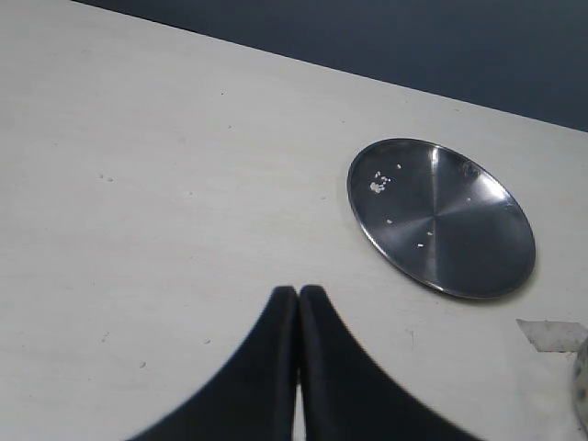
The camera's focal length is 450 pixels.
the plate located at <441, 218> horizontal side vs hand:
Right.
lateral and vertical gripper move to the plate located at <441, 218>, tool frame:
Right: 14.8 cm / down: 10.5 cm.
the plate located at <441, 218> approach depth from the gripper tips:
32.0 cm.
